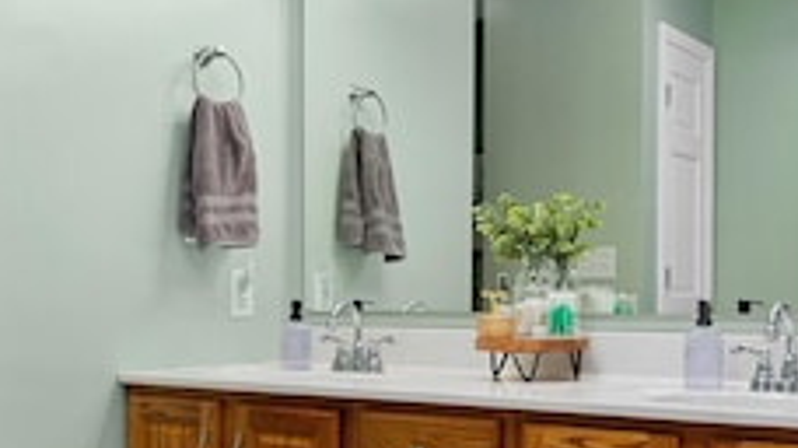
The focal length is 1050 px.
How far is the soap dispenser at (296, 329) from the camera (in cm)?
304.5
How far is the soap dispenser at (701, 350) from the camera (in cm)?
232.7
